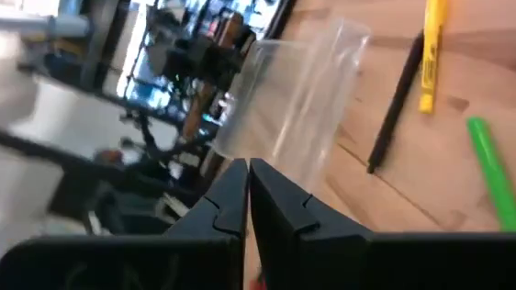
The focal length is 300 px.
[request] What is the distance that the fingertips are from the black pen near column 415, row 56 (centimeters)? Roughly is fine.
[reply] 25 centimeters, roughly.
